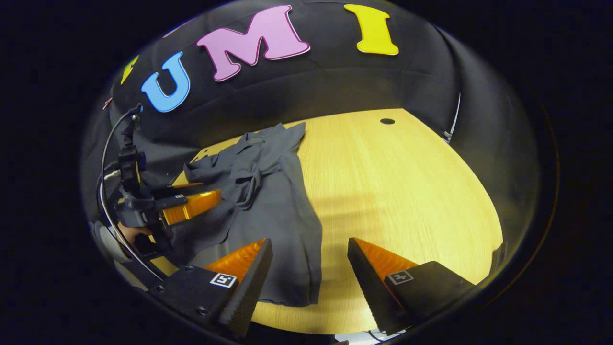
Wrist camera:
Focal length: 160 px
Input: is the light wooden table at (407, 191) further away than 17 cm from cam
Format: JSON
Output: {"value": true}
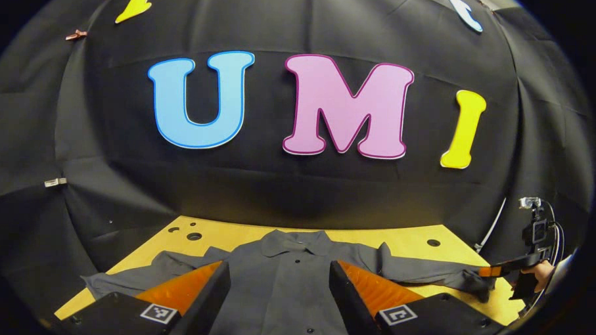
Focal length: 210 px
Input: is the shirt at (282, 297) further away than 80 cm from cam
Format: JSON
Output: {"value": false}
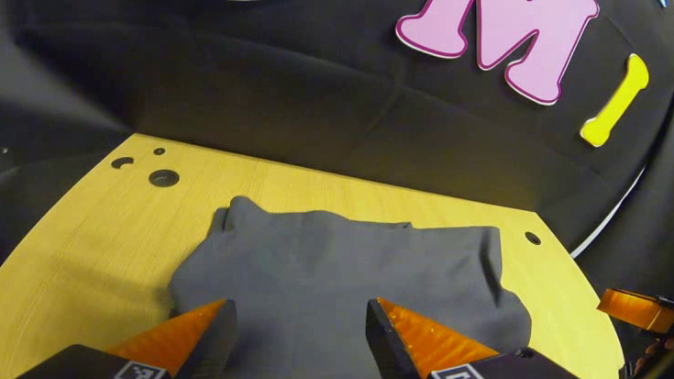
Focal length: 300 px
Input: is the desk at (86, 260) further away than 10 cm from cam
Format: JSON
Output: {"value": true}
